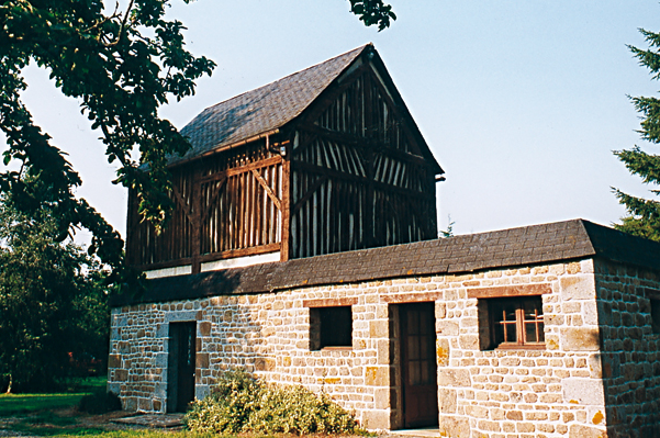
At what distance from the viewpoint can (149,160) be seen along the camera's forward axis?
29.5ft

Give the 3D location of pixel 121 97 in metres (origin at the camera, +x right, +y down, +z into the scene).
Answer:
(-2.67, -1.56, 7.79)

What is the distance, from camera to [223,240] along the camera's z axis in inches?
522

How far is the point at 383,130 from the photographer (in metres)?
14.5

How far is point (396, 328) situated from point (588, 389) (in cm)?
300

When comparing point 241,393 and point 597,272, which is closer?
point 597,272

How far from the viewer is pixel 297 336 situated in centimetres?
1047

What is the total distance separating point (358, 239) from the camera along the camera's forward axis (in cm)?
1345

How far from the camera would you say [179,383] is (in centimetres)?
1294

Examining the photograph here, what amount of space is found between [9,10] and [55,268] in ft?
55.4

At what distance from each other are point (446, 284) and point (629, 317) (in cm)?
241

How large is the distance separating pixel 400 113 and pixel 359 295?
6.91 metres

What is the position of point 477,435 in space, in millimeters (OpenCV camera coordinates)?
(1969, 2896, 8140)

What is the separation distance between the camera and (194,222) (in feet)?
46.0

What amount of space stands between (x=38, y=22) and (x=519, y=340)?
6.85 metres

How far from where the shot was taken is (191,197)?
46.7 feet

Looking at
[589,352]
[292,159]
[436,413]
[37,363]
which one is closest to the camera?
[589,352]

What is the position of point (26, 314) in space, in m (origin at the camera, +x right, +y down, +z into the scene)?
(-10.25, 3.23, 20.47)

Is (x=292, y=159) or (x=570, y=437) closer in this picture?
(x=570, y=437)

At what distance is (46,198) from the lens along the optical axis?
868 cm

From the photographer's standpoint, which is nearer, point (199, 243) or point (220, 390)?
point (220, 390)

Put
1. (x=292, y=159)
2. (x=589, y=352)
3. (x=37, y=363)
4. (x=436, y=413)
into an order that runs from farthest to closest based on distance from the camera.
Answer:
(x=37, y=363) → (x=292, y=159) → (x=436, y=413) → (x=589, y=352)

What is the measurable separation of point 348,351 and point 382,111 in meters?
7.01
